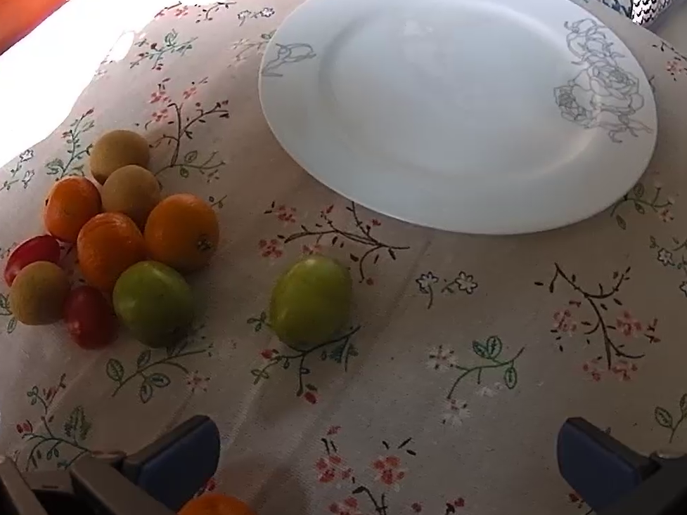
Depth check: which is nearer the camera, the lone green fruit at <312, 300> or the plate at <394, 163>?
the lone green fruit
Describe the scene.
A white plate with a grey rose design rests on a pale cloth printed with small flowers and twigs. To the left is a cluster of orange, brown, red and green fruits, with a green one sitting apart from it. Dark gripper fingers show at the bottom, with part of an orange item between them.
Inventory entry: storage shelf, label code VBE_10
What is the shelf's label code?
VBE_10
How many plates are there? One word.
One
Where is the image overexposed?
The upper left corner
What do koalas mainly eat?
Koalas mainly eat eucalyptus leaves.
